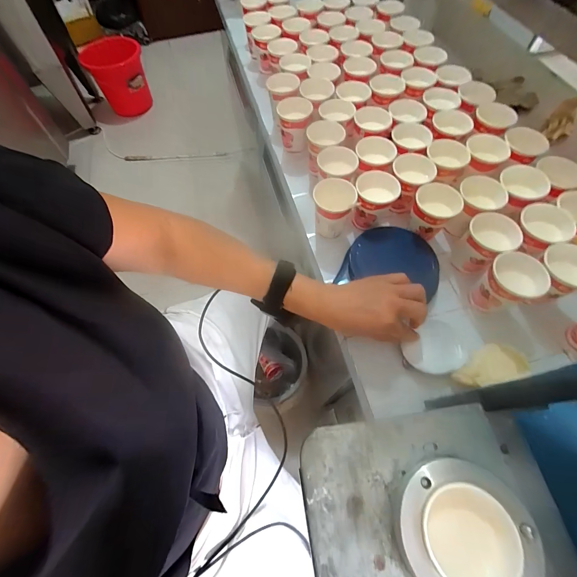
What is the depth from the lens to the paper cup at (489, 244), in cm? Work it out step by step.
Edges: (451, 263), (517, 223)
Physical size across the view ≈ 11.6 cm
Size in the image = √((517 − 451)² + (263 − 223)²) = 77 px
Focal length ≈ 290 px
Depth = focal length × physical size ÷ size in the image = 290 × 11.6 ÷ 77 = 43.7 cm
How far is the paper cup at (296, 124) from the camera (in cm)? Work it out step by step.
Edges: (294, 96), (294, 153)
Physical size across the view ≈ 11.5 cm
Size in the image = 153 − 96 = 57 px
Depth = focal length × physical size ÷ size in the image = 290 × 11.5 ÷ 57 = 58.5 cm
